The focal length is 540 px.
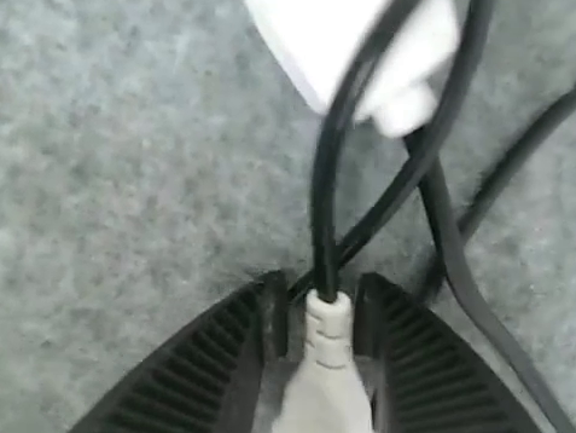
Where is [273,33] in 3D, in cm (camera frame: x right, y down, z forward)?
(-0.2, -2.9, 8.6)

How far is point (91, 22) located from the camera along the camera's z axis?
92mm

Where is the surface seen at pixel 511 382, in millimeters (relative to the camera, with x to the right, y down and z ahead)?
(63, 46, 151)

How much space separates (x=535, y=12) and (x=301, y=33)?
5.9 cm

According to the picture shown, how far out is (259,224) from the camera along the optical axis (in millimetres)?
113

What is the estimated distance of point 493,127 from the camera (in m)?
0.118

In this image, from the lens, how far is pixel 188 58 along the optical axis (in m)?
0.097

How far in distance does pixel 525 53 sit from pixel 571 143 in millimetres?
27

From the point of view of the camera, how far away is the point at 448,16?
8.7 centimetres

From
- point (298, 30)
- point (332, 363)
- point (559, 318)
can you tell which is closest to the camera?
point (298, 30)

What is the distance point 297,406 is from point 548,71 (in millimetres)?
91

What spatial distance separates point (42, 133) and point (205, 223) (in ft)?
0.108

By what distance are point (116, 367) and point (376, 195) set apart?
0.065 meters

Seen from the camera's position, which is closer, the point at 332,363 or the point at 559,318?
the point at 332,363

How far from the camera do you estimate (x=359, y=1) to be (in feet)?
0.268

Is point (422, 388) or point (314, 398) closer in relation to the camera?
point (422, 388)

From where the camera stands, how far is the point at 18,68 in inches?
3.62

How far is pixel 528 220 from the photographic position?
0.429 feet

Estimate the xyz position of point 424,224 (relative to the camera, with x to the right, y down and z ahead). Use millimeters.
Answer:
(31, 2, 124)

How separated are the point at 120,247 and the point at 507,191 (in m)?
0.087

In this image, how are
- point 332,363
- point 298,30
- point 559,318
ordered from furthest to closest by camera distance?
point 559,318
point 332,363
point 298,30

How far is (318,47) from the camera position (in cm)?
8.3

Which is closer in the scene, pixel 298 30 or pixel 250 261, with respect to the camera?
pixel 298 30
